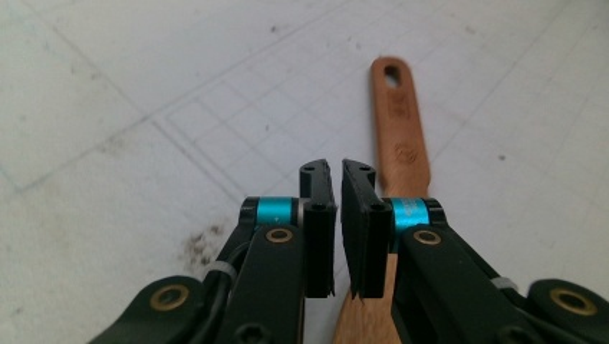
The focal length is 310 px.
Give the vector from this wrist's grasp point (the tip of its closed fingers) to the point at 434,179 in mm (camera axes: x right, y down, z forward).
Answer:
(55, -4, 43)

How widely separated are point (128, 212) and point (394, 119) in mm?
136

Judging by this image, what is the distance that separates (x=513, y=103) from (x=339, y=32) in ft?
0.400

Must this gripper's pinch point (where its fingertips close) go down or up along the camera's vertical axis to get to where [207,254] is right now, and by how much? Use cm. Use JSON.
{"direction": "down", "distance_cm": 2.6}

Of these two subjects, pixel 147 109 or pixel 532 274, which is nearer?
pixel 532 274

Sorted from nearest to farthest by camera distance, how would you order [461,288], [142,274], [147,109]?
[461,288]
[142,274]
[147,109]

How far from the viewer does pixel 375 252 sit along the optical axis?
7.2 cm

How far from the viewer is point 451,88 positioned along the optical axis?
0.640 ft

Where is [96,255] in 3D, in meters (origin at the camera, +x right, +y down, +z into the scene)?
(-0.083, 0.034, 0.124)

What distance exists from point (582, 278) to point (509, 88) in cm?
12.0

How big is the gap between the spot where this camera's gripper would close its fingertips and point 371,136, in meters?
0.066

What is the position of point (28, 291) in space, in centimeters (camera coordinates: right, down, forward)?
(-10.3, 4.5, 11.6)

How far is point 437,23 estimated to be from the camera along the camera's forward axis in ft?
0.769

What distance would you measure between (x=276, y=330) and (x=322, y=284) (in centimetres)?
3.1

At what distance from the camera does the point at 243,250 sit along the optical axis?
71 millimetres

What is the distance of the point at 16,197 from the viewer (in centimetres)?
13.5

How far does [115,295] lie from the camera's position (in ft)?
0.384

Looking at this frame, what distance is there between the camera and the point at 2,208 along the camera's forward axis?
132 millimetres

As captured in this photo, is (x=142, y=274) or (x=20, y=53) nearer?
(x=142, y=274)

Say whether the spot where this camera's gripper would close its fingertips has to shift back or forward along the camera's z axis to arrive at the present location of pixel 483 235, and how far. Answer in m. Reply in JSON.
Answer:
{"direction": "forward", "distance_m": 0.028}

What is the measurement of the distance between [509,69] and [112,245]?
253 mm

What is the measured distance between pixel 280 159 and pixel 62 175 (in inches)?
3.97

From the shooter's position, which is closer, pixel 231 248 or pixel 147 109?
pixel 231 248

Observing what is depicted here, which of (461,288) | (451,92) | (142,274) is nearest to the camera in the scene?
(461,288)

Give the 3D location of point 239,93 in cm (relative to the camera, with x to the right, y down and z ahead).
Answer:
(-3.8, -4.5, 17.9)

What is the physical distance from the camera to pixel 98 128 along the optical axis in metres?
0.159

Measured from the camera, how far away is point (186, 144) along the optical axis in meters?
0.157
